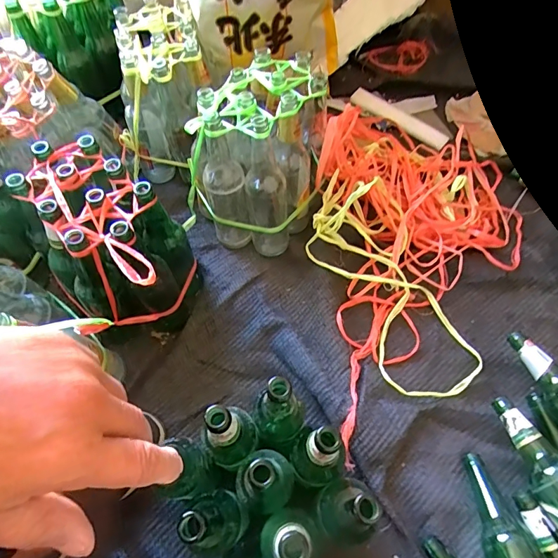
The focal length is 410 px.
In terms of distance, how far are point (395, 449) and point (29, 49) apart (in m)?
0.842

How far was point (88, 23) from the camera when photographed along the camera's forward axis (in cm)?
88.0

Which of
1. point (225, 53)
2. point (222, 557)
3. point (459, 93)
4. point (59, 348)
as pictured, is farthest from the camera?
point (459, 93)

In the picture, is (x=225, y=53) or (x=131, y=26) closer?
(x=131, y=26)

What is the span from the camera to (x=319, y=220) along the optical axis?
0.714 meters

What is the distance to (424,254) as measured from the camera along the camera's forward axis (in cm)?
75.8

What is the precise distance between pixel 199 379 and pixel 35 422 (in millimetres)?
531

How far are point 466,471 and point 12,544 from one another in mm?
598

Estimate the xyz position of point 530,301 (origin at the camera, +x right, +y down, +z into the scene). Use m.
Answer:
(0.452, 0.041, 0.743)

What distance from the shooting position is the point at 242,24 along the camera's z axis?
0.822 m

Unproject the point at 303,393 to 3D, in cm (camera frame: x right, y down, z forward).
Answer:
(4.1, 18.6, 67.6)

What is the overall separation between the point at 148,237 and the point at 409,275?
459 millimetres

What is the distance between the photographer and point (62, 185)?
0.571 m

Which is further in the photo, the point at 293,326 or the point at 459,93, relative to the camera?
the point at 459,93

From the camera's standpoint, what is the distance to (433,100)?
0.995 metres

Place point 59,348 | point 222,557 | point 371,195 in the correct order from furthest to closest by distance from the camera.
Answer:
point 371,195 > point 222,557 > point 59,348

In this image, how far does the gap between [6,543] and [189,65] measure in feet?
2.338

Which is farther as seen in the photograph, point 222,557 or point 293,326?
point 293,326

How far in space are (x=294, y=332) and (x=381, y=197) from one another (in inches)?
12.06

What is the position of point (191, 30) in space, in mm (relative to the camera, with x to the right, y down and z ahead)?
(-155, -441, 735)

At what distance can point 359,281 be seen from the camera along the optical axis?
729 millimetres

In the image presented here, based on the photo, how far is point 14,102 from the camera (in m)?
0.673

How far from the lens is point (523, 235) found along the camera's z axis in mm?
800
